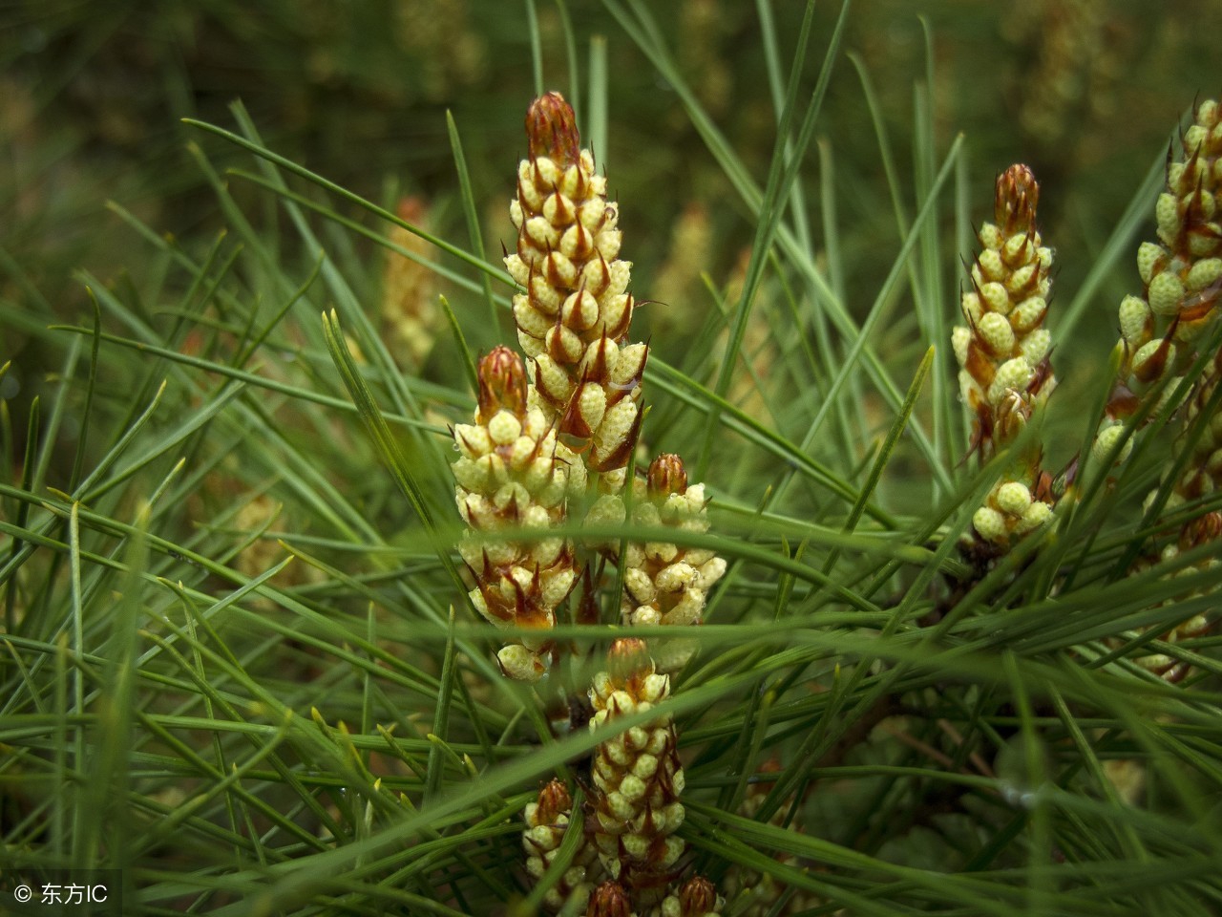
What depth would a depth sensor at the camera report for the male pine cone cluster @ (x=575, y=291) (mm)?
240
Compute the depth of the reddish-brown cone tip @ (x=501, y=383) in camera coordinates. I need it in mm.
230
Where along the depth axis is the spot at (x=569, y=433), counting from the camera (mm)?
244
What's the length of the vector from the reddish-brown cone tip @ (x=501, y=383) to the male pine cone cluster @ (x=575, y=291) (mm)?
22
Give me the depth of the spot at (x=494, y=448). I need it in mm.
231
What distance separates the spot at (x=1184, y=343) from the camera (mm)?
258
